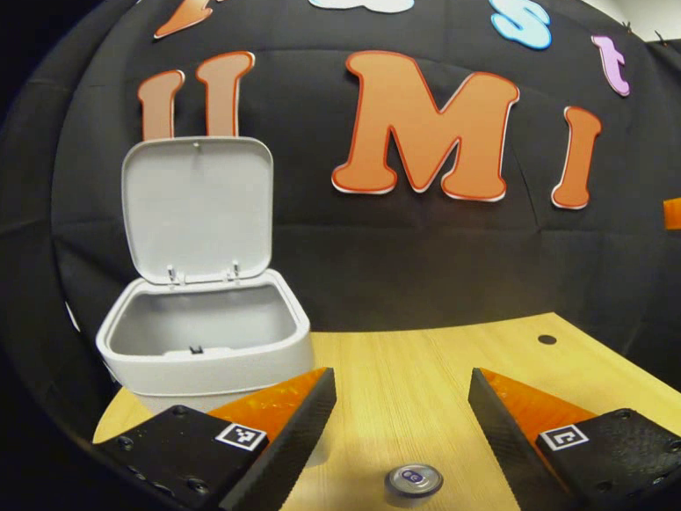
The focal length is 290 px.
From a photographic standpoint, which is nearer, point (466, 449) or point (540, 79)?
point (466, 449)

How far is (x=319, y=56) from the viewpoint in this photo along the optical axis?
419mm

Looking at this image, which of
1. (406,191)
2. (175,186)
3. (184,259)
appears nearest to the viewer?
(175,186)

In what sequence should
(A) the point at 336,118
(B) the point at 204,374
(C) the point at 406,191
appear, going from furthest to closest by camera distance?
1. (C) the point at 406,191
2. (A) the point at 336,118
3. (B) the point at 204,374

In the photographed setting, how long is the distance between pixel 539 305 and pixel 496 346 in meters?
0.225

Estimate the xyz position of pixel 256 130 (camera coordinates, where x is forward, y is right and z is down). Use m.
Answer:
(0.474, -0.173, -0.261)

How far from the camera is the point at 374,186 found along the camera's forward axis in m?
0.525

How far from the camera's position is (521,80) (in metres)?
0.411

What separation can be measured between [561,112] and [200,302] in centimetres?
87.3

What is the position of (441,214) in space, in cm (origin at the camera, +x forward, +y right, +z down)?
(55.9, 21.1, -9.9)

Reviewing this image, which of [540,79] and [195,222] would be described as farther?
[540,79]

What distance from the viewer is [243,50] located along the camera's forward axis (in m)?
0.408

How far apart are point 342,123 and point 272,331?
43.5 centimetres

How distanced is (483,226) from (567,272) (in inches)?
14.33

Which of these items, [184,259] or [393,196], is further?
[393,196]

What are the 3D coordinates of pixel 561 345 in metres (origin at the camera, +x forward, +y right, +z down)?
(0.559, 0.581, 0.298)

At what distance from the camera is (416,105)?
45.0 centimetres

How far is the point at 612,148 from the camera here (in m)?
0.463

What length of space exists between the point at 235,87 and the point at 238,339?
1.655 ft

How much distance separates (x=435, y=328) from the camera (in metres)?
0.725

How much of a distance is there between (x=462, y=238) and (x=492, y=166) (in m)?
0.196

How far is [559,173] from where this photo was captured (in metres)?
0.501

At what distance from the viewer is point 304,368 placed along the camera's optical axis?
25.5 centimetres
